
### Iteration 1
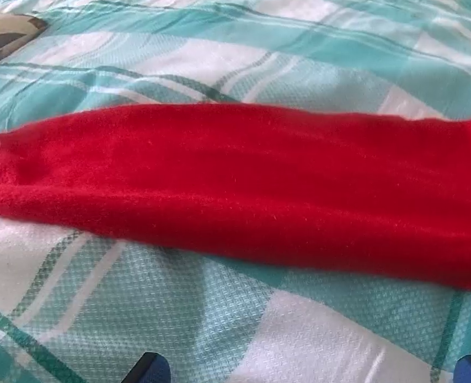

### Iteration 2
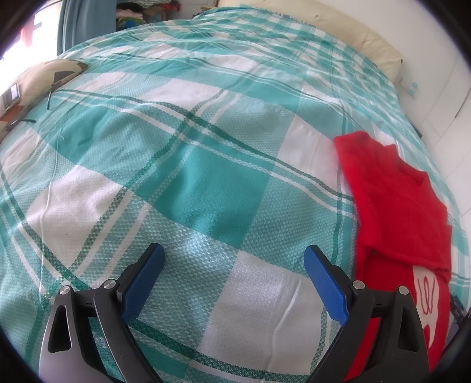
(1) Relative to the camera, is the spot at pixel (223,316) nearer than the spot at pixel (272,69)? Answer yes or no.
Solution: Yes
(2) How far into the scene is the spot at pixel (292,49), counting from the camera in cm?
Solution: ~61 centimetres
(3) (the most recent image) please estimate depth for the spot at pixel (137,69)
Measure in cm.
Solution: ~22 centimetres
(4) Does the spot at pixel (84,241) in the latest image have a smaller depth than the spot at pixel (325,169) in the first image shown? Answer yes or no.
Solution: Yes
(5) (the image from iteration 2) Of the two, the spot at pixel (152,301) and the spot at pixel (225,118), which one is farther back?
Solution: The spot at pixel (225,118)
